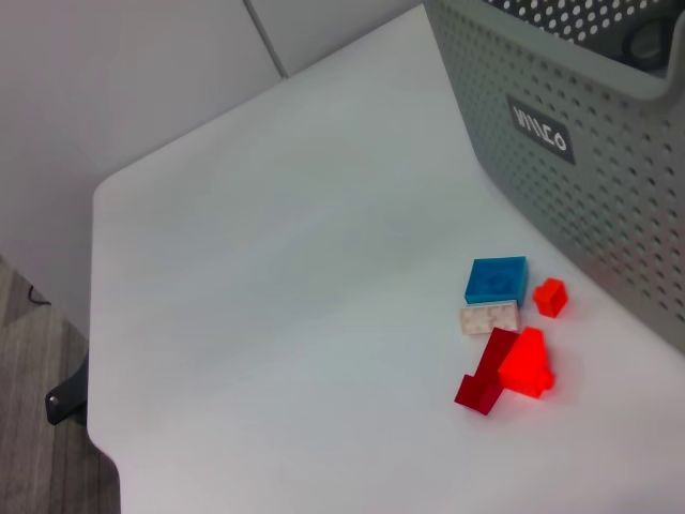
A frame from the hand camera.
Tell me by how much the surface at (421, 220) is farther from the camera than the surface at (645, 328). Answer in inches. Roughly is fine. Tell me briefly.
Roughly 5 inches.

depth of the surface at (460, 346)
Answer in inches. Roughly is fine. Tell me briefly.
Somewhere near 15 inches.

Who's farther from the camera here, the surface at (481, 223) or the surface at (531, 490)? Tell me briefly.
The farther one is the surface at (481, 223).

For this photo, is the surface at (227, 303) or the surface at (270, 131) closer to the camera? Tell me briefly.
It's the surface at (227, 303).

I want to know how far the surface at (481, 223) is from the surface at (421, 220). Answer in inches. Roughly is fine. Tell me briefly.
Roughly 2 inches in a straight line.

